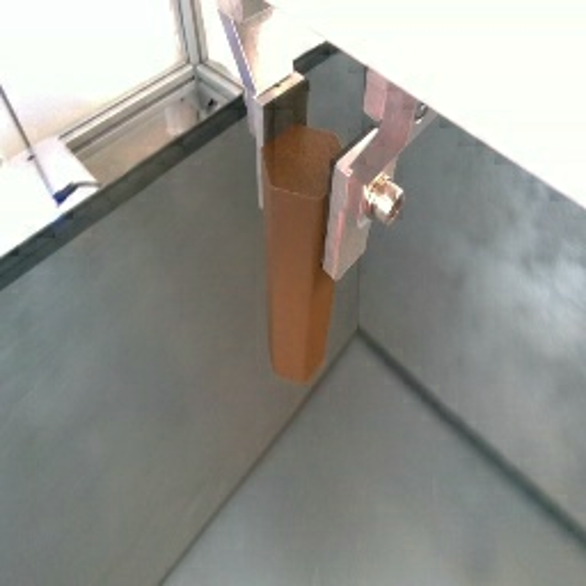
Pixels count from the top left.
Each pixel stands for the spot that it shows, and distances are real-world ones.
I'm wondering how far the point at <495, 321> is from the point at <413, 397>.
3.8 inches
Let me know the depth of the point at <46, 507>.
9.9 inches
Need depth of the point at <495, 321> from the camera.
13.3 inches
